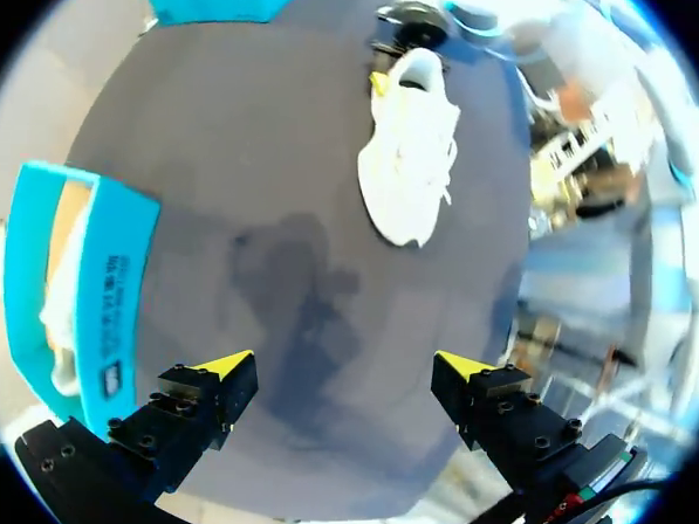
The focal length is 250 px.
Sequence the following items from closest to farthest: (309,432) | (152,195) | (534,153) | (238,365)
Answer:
(238,365) → (152,195) → (309,432) → (534,153)

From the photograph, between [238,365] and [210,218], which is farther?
[210,218]

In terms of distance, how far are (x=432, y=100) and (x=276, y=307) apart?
0.340 meters

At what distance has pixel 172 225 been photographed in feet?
0.915

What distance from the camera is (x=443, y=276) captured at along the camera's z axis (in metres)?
0.370

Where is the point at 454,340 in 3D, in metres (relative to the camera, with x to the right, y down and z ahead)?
(0.178, 0.133, 0.378)

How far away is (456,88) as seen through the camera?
1.260 feet

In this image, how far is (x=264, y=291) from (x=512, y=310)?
45.0cm

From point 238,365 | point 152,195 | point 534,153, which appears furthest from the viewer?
point 534,153

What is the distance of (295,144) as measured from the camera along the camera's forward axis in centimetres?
31.8

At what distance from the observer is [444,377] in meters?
0.089

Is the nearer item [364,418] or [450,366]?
[450,366]

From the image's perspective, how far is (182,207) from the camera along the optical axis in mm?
282

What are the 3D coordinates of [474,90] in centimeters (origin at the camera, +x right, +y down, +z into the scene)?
(27.8, -37.7, 39.7)

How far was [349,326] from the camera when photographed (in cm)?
33.7

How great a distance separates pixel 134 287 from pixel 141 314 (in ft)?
0.144

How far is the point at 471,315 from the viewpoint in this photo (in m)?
0.384

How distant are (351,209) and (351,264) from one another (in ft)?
0.248

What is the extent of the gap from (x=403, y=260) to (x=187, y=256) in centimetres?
30.5

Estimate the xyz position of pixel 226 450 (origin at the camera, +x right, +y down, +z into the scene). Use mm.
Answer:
(-208, 324, 291)

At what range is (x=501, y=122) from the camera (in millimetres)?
411

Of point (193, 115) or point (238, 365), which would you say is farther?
point (193, 115)

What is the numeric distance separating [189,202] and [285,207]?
140mm
